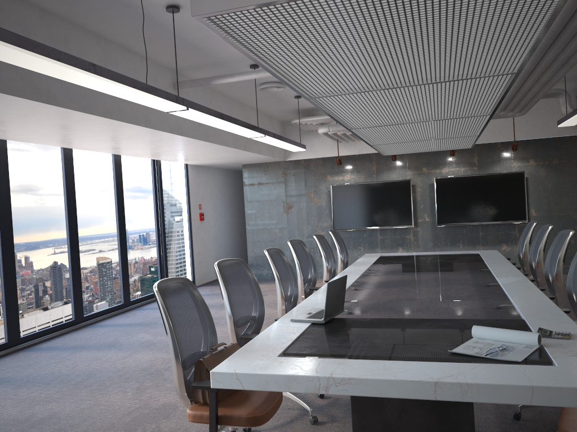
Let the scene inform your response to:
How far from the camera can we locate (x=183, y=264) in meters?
10.1

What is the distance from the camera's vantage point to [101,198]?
25.7ft

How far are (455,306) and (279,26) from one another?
2522 millimetres

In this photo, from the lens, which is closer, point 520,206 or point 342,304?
point 342,304

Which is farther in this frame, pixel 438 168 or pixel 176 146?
pixel 438 168

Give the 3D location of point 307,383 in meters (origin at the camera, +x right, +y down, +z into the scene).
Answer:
(0.09, 0.80, 2.37)

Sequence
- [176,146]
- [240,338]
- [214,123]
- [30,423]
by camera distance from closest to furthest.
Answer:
1. [240,338]
2. [30,423]
3. [214,123]
4. [176,146]

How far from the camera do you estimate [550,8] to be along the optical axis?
207 centimetres

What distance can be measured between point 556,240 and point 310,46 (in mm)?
3847

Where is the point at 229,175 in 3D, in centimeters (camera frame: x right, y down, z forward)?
(-146, -102, 1243)

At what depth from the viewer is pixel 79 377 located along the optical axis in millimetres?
4907

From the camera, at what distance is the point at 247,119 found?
28.4 feet

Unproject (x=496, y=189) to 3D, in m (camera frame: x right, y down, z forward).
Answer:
(3.89, -0.49, 9.36)

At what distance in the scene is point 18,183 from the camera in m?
6.30

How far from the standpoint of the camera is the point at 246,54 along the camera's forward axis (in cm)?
237

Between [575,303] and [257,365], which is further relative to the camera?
[575,303]

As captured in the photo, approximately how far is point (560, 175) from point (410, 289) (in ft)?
20.4

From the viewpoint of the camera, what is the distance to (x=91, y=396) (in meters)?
4.36

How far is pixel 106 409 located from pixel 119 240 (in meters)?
4.50

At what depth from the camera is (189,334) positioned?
2904mm

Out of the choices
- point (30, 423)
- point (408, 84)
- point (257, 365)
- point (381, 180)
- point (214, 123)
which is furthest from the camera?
point (381, 180)

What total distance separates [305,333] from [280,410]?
39.5 inches

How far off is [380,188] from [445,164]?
133 centimetres
